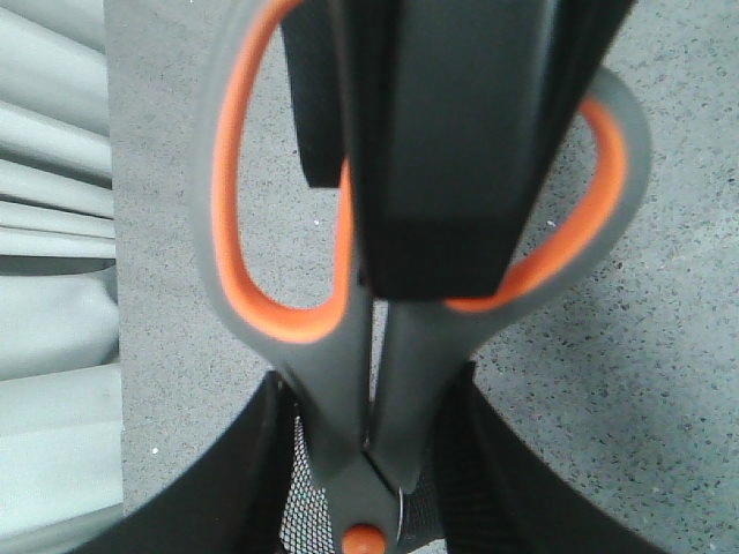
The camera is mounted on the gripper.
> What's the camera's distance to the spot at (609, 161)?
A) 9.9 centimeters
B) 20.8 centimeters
A)
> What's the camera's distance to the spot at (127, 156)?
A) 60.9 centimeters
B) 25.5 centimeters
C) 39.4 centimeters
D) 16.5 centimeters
A)
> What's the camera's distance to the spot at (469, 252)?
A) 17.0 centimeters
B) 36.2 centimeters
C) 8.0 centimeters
C)
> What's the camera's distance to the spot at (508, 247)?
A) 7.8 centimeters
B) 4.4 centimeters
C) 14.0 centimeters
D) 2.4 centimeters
A)
